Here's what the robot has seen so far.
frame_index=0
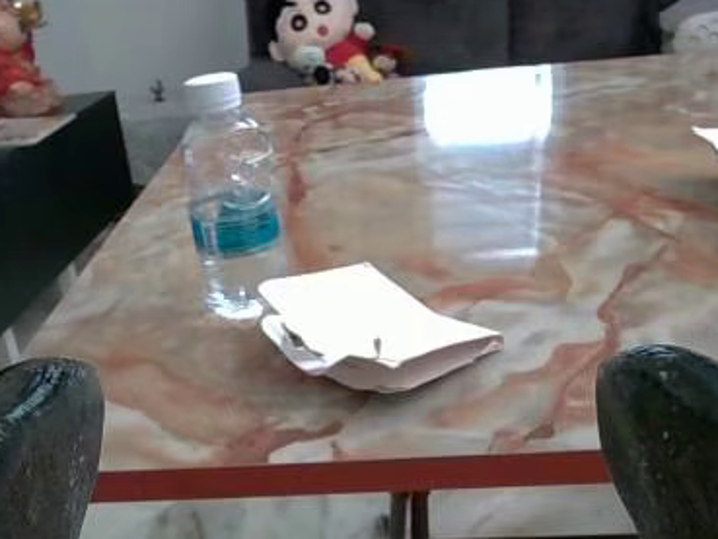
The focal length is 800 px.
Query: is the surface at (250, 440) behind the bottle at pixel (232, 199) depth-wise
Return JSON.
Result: {"result": false}
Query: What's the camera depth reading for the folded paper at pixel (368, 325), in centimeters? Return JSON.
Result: {"result_cm": 37.4}
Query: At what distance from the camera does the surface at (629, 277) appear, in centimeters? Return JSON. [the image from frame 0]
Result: {"result_cm": 46.4}
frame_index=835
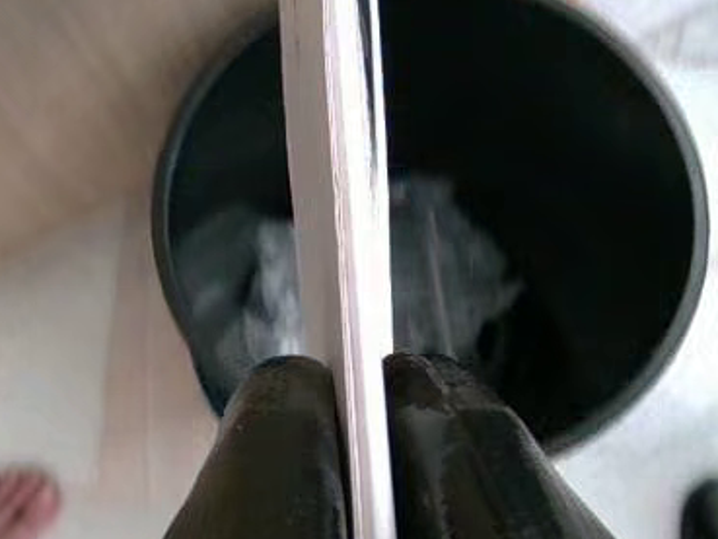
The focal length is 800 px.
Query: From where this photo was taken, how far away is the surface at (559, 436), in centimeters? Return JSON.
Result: {"result_cm": 38.8}
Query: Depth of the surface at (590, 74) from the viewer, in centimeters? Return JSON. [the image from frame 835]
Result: {"result_cm": 49.6}
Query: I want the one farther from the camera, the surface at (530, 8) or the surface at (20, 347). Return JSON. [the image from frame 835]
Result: {"result": "surface at (20, 347)"}
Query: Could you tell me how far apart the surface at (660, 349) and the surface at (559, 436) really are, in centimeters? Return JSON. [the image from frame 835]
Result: {"result_cm": 7.0}
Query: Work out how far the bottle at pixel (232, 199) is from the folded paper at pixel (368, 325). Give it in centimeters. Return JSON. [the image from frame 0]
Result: {"result_cm": 10.5}
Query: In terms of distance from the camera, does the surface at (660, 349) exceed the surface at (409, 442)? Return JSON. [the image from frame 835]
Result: {"result": true}
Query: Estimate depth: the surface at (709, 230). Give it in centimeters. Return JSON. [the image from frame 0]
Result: {"result_cm": 51.8}
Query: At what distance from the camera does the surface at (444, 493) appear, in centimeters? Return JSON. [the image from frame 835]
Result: {"result_cm": 6.5}
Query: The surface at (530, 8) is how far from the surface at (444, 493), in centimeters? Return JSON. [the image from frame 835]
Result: {"result_cm": 46.5}
